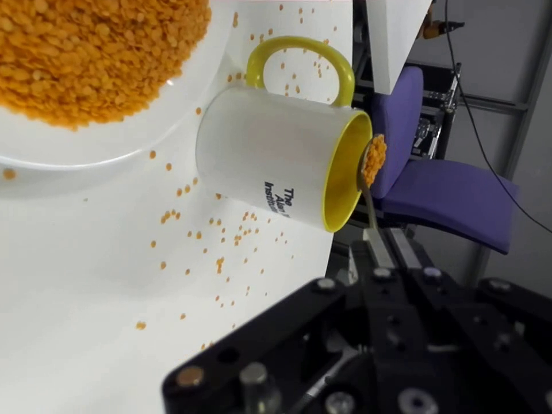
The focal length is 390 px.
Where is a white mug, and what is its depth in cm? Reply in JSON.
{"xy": [266, 150], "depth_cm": 23.7}
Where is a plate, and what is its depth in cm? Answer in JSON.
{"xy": [77, 150], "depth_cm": 16.7}
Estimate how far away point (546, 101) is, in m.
2.552
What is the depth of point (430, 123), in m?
1.929
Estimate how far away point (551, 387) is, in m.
0.074
